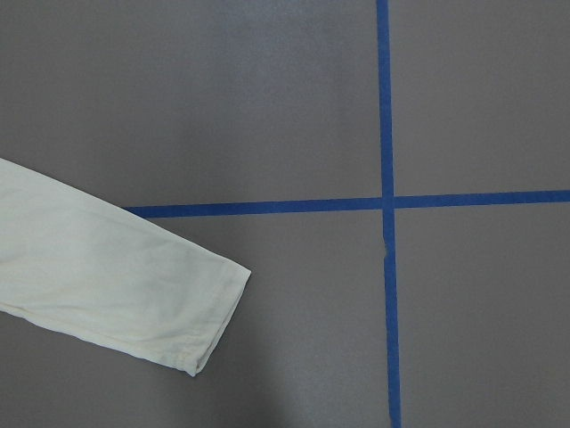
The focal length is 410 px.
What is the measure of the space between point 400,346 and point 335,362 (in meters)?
0.057

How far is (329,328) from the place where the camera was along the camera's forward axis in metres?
0.351

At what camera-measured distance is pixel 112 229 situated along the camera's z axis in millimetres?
349

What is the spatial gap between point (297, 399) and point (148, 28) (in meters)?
0.339

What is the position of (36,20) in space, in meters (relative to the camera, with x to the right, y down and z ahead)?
(-0.212, -0.163, 0.349)

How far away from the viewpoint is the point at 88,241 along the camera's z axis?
0.349 m

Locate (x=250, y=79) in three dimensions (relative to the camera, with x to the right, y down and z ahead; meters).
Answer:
(-0.030, -0.112, 0.349)

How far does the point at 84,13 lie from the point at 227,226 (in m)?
0.218

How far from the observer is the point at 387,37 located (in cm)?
34.8

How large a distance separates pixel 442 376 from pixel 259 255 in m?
0.187

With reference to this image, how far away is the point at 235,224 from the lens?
1.149 feet

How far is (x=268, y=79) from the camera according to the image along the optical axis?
1.144 feet

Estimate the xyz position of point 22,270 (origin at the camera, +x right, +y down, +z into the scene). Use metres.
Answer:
(-0.225, 0.049, 0.351)

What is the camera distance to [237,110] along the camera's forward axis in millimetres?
349

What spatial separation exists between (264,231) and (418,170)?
140mm

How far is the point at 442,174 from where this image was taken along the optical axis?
349 mm

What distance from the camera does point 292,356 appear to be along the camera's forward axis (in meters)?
0.351

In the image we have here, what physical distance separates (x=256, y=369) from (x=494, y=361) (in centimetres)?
20.4
